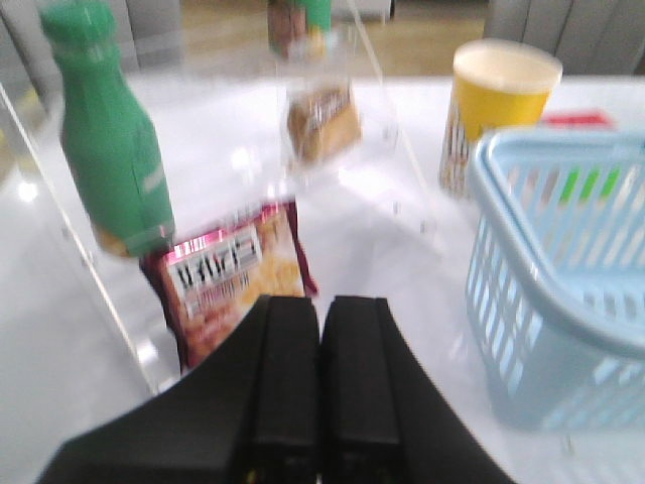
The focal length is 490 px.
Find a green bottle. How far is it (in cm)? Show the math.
Location: (106, 141)
Endpoints: (61, 141), (146, 113)
Span in the image = sqrt((146 - 61)^2 + (141 - 113)^2) = 89 px
Physical span ≈ 6.0 cm
Depth = focal length * physical span / span in the image = 490 * 6.0 / 89 = 33.0 cm
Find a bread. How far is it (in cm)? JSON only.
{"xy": [320, 121], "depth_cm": 48.7}
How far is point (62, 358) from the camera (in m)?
0.460
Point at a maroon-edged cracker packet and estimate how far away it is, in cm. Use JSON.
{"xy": [227, 277], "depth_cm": 41.6}
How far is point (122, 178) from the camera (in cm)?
36.0
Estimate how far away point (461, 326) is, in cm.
50.4
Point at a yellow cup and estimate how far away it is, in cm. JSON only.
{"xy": [499, 106], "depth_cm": 54.3}
